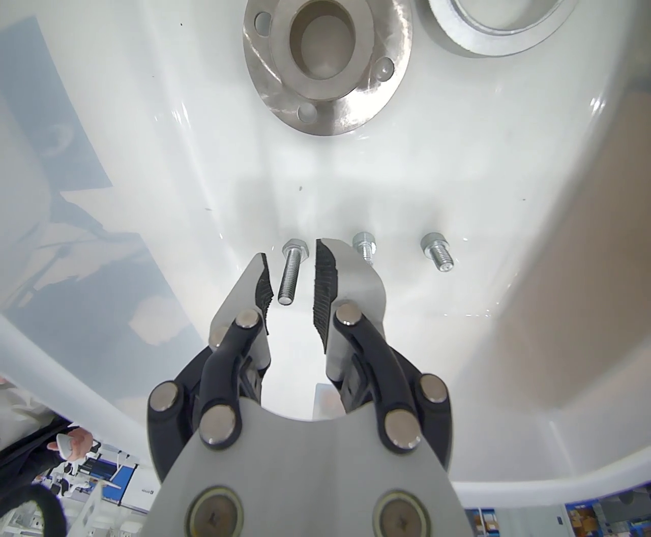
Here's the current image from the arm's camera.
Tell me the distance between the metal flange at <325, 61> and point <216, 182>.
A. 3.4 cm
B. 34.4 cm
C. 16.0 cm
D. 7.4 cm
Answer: D.
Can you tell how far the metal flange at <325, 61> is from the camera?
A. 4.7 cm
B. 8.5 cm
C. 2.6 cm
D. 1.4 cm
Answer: B.
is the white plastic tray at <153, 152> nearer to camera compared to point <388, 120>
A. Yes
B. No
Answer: B.
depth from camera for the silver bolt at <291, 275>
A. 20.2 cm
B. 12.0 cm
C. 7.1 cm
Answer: B.
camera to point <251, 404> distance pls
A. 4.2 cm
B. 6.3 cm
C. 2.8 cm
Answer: B.
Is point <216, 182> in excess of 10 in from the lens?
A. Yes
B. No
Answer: B.
